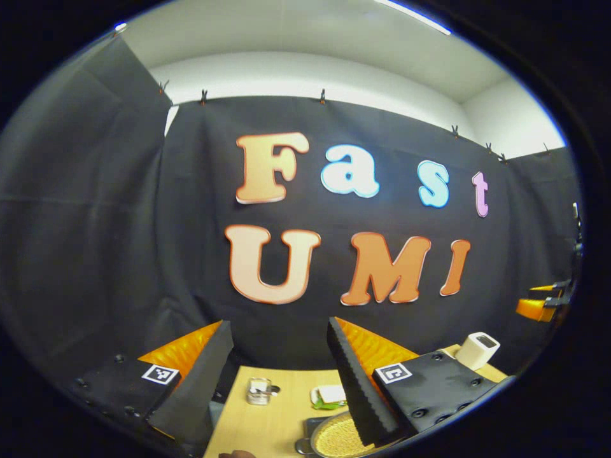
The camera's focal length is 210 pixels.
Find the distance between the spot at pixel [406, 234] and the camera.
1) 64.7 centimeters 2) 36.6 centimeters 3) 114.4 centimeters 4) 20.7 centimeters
1
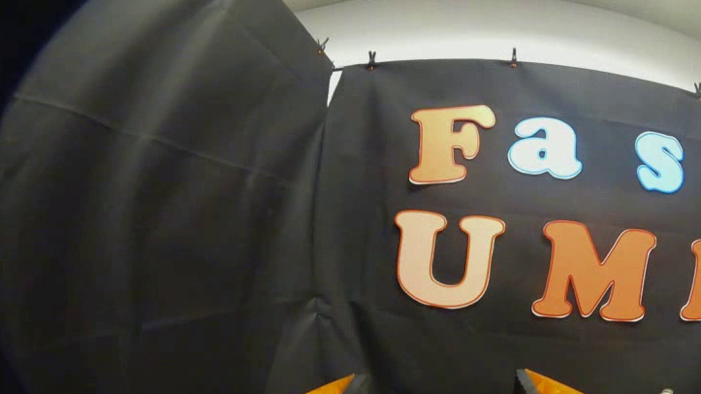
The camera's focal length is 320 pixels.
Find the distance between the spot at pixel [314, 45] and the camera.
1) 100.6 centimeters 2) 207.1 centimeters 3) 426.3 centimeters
1
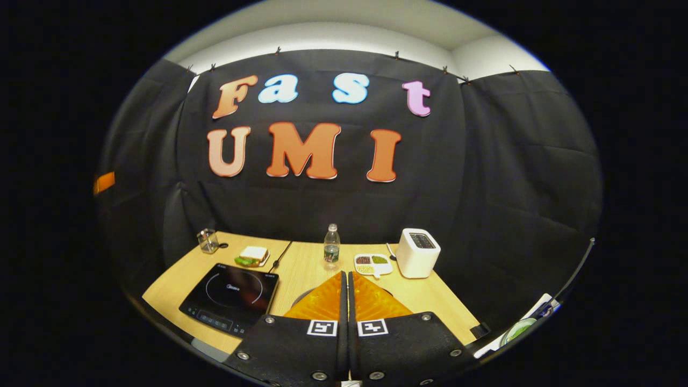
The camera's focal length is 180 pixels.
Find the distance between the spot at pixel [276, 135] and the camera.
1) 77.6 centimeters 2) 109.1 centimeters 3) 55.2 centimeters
1
